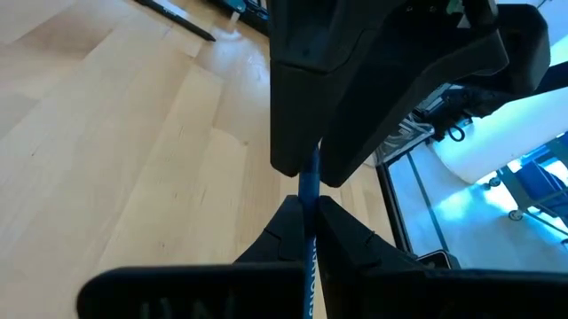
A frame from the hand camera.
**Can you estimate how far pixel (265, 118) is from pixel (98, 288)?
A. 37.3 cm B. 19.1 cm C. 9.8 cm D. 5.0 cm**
A.

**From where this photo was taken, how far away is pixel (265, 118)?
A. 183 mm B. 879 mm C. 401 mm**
C.

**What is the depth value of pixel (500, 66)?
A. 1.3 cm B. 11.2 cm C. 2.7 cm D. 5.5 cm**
B.

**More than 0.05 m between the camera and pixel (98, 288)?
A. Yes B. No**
B.

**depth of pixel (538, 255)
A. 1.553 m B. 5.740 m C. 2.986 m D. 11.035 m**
C.

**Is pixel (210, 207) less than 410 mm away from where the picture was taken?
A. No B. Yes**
B.

